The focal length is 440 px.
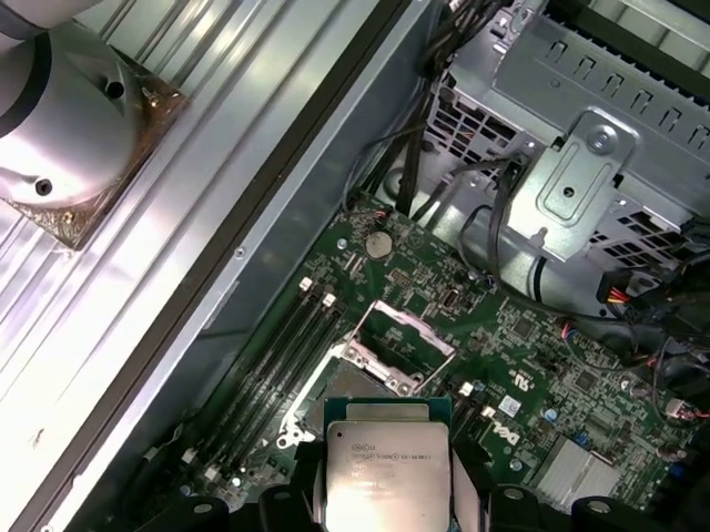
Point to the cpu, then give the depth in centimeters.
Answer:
[386,471], 14.4 centimeters

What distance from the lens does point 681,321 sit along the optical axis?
24.9 centimetres

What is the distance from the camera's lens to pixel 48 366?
1.177ft

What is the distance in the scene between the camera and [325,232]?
33.4 centimetres

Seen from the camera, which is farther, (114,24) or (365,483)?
(114,24)

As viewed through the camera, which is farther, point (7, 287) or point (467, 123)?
point (7, 287)

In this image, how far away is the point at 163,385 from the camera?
180 millimetres

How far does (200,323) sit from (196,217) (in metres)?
0.205

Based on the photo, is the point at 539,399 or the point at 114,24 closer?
the point at 539,399

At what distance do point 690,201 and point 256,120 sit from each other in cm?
31.1

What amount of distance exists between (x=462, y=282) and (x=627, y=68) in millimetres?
167

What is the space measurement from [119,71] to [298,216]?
218 millimetres

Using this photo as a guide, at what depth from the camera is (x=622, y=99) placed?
252 millimetres

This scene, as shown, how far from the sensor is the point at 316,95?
188mm

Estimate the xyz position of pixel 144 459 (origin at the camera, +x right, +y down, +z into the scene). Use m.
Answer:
(-0.135, 0.120, 0.278)

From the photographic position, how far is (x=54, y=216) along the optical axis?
36.0 centimetres

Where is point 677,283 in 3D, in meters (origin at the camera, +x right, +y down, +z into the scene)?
(0.182, 0.006, 0.244)

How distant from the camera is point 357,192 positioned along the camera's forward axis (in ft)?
1.102
